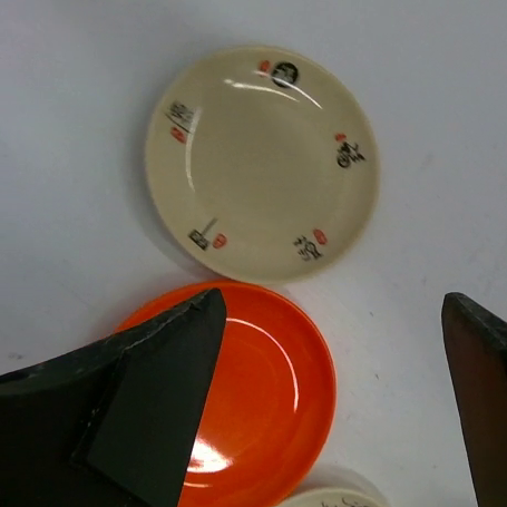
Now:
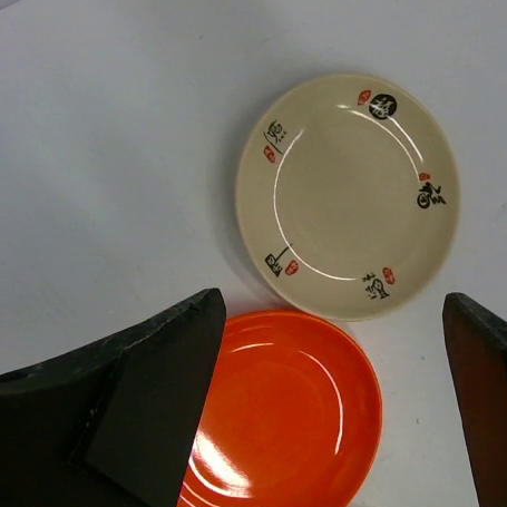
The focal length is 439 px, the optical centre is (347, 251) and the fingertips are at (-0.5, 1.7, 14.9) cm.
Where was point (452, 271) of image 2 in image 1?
[385, 226]
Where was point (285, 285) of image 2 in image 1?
[215, 258]
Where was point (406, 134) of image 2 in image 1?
[312, 99]
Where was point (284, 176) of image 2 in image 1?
[196, 154]
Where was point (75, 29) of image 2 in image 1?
out of view
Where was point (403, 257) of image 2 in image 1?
[331, 217]
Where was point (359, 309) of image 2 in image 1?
[294, 271]
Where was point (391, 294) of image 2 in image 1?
[325, 254]
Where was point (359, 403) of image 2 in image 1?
[311, 366]
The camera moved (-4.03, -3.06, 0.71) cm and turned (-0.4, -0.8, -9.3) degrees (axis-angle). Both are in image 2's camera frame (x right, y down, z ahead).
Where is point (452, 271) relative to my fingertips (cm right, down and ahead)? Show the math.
Same point in image 1: (385, 226)
Lens distortion: small
Corrected for the turn = (385, 226) rotated by (0.4, 0.8, 9.3) degrees = (395, 230)
Shift in x = 395 - 452 = -57 px
Pixels from centre = 395 - 347 = 48 px
Depth = (focal length · move right - pixels from centre · move ahead) / shift = (439 · (-4.03) - 48 · 0.71) / (-57) = (-1769.17 - 34.08) / (-57) = -1803.25 / (-57) = 31.6 cm
Right of the camera = (x - centre x) · depth / focal length = (452 - 347) · 31.6 / 439 = 7.6 cm
Down from the camera = (y - centre y) · depth / focal length = (271 - 251) · 31.6 / 439 = 1.4 cm
From the fingertips = (right, down, depth) - fingertips = (7.6, 1.4, 31.6) - (-0.5, 1.7, 14.9) = (8.1, -0.3, 16.7) cm
Between the fingers? no
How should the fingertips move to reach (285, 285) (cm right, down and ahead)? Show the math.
Same point in image 1: (215, 258)
Lens distortion: small
Corrected for the turn = (215, 258) rotated by (0.4, 0.8, 9.3) degrees = (222, 234)
Shift in x = 222 - 285 = -63 px
Pixels from centre = 222 - 347 = -125 px
Depth = (focal length · move right - pixels from centre · move ahead) / shift = (439 · (-4.03) - (-125) · 0.71) / (-63) = (-1769.17 - (-88.75)) / (-63) = -1680.42 / (-63) = 26.7 cm
Right of the camera = (x - centre x) · depth / focal length = (285 - 347) · 26.7 / 439 = -3.8 cm
Down from the camera = (y - centre y) · depth / focal length = (285 - 251) · 26.7 / 439 = 2.1 cm
From the fingertips = (right, down, depth) - fingertips = (-3.8, 2.1, 26.7) - (-0.5, 1.7, 14.9) = (-3.3, 0.4, 11.8) cm
Between the fingers? no
